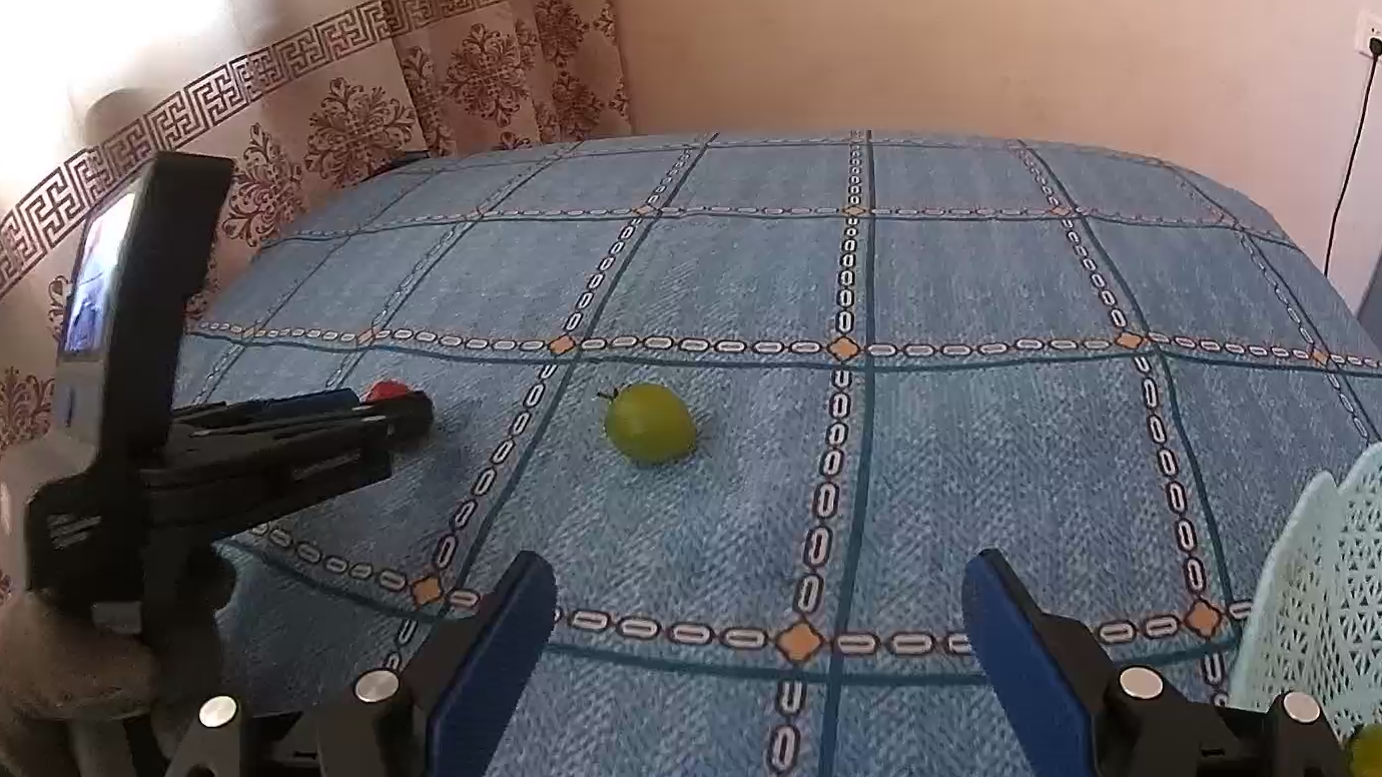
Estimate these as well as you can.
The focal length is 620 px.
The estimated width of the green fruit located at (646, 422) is 30 mm.
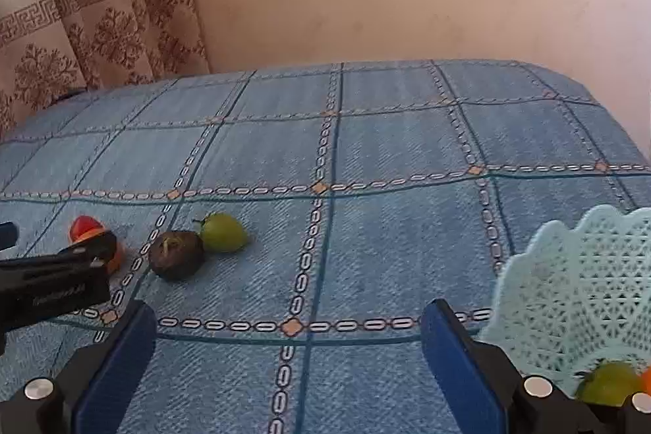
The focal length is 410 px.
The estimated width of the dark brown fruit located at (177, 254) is 39 mm.
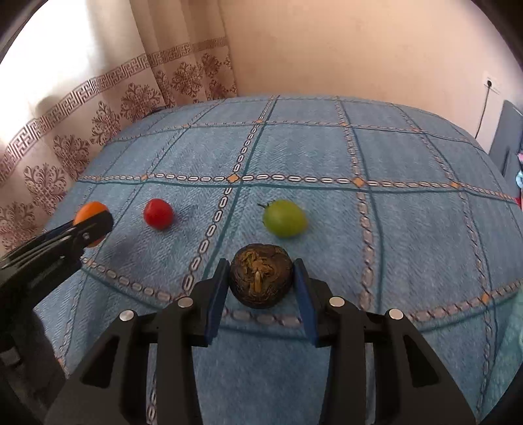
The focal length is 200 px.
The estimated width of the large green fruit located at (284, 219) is 27 mm.
